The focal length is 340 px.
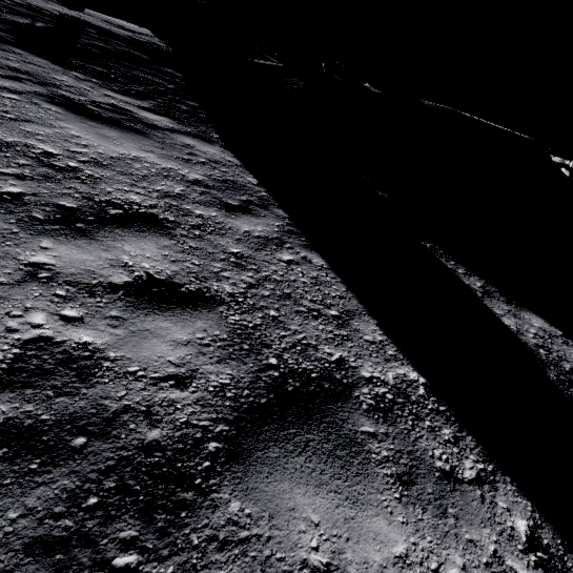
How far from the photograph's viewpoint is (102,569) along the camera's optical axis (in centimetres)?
109

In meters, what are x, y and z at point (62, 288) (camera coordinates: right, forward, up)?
(-1.34, 2.04, -0.02)

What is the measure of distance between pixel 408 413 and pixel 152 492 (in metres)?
1.66

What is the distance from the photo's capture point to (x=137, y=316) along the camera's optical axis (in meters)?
2.07

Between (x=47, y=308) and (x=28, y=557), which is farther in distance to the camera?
(x=47, y=308)

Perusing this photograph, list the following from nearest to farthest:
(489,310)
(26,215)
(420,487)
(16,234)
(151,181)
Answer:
(420,487) < (16,234) < (26,215) < (151,181) < (489,310)

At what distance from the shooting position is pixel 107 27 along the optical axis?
12.2m

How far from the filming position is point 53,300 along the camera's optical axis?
6.39 feet

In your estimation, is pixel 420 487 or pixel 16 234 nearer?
pixel 420 487

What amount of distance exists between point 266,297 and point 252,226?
132cm

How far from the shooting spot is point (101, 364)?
1.72 m

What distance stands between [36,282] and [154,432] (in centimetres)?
121

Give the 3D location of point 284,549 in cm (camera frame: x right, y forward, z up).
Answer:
(-1, 132, -107)

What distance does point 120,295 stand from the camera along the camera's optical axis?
7.11ft

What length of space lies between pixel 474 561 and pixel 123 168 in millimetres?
4399

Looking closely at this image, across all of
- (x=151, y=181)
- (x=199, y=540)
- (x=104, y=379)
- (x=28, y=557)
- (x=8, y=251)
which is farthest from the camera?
(x=151, y=181)

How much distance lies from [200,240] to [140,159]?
6.11 ft

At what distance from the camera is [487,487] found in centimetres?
197

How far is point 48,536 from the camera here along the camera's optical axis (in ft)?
3.65

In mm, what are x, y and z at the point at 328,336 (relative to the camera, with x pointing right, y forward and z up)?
(332, 2638, -403)

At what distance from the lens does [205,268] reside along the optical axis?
2.78m

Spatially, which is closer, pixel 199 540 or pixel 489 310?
pixel 199 540

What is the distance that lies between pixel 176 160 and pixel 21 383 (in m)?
3.87
